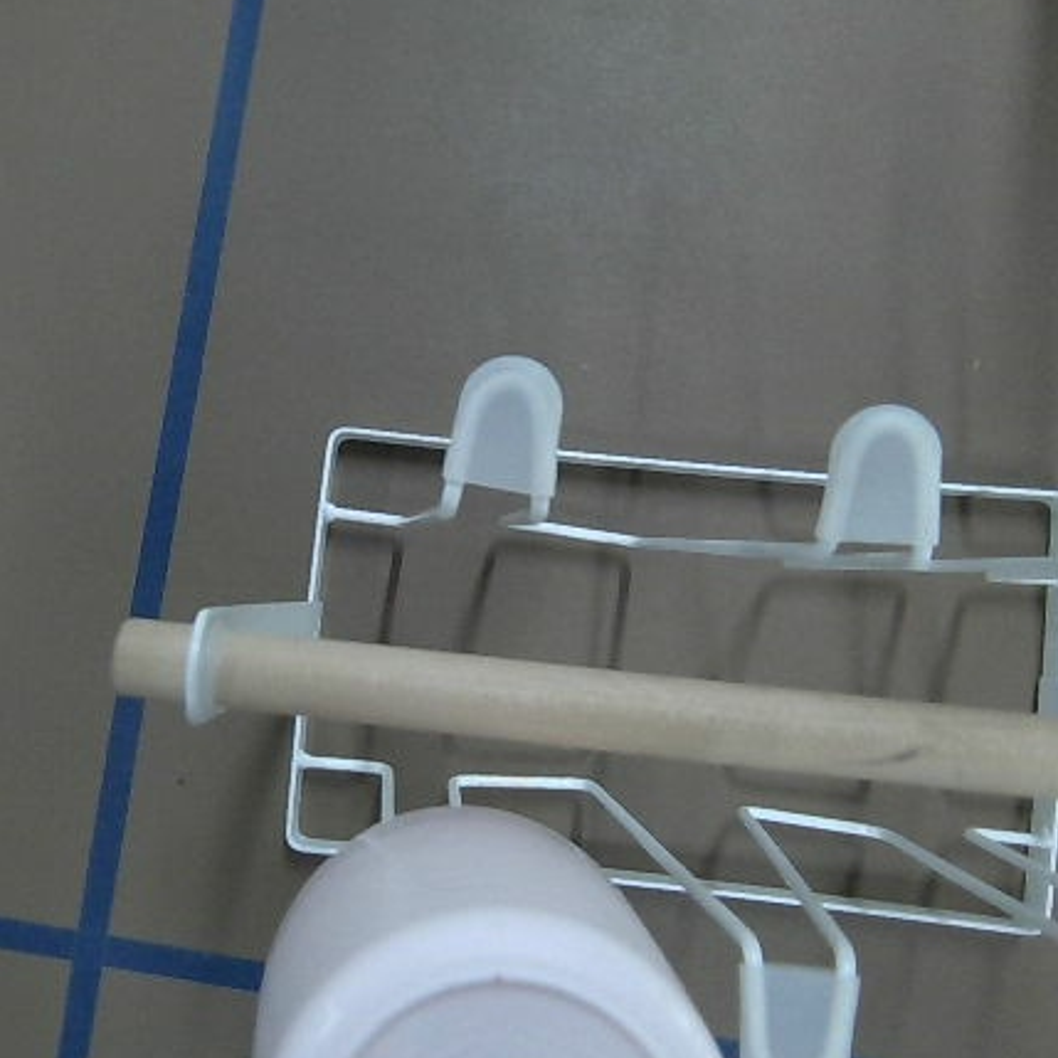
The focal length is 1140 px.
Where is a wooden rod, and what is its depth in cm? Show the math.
Location: (664, 711)
Endpoints: (696, 762), (704, 681)
Apparent span = sqrt((704 - 696)^2 + (762 - 681)^2) = 81 px
Physical span: about 1.4 cm
Depth = focal length * physical span / apparent span = 1140 * 1.4 / 81 = 19.7 cm
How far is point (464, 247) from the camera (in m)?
0.371
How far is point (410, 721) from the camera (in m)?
0.194
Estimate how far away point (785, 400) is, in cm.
36.1
